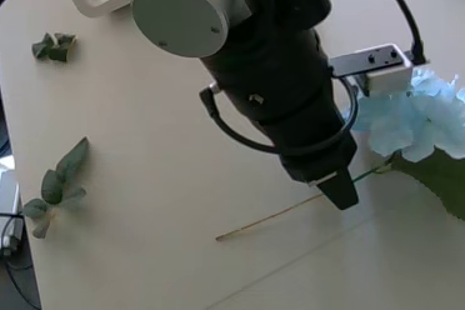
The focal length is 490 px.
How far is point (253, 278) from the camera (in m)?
0.487
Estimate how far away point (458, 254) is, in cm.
44.1
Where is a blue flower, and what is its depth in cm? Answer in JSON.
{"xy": [430, 113], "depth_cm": 43.5}
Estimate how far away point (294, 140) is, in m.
0.409
